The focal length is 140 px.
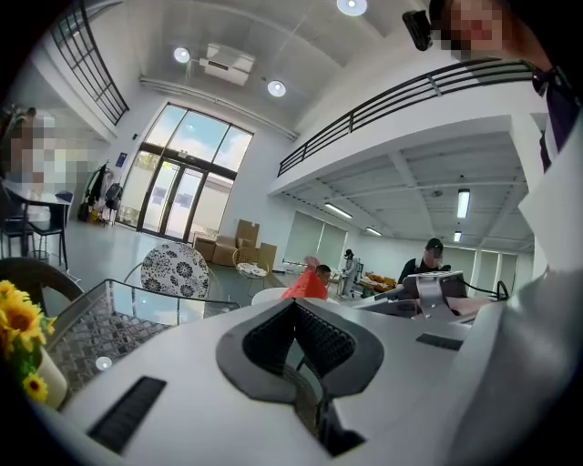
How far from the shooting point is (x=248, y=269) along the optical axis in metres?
1.650

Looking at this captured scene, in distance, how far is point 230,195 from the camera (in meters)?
3.786

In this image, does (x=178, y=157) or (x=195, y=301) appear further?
(x=178, y=157)

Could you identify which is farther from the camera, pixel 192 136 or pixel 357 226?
pixel 357 226

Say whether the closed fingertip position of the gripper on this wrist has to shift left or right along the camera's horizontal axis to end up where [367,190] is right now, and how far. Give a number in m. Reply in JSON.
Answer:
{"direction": "right", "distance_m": 1.709}

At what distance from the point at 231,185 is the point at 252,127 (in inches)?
80.72

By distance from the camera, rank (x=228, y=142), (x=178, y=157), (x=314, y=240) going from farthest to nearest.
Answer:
(x=314, y=240), (x=228, y=142), (x=178, y=157)

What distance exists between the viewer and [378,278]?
5.175m

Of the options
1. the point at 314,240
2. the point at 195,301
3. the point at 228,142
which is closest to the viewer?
the point at 195,301

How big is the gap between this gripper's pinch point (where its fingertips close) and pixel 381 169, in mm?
2715

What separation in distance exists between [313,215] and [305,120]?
3311 mm

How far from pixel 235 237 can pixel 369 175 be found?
3614 millimetres

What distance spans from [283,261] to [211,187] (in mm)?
3421

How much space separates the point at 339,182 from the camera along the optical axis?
2.981 meters

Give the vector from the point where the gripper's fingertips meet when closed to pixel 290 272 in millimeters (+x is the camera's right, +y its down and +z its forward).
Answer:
(-122, 1447, 4816)

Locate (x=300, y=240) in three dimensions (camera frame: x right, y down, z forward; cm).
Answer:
(25.8, 33.3, 510.7)

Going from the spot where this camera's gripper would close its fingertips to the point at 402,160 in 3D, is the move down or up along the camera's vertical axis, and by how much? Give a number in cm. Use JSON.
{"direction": "up", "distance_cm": 107.6}

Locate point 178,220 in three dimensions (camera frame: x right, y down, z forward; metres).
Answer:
(-3.309, -0.321, 3.277)

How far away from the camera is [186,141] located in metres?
3.036

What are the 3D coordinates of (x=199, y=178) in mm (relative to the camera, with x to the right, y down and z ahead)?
(-2790, -1576, 3468)

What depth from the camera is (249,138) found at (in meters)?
3.979

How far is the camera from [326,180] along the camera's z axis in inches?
120.52

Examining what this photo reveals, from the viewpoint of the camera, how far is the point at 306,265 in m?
5.279

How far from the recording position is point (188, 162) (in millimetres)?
3185

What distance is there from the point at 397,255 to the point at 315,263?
3.560 metres

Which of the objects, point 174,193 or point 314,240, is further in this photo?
point 314,240

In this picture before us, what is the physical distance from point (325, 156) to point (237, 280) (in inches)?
108.80
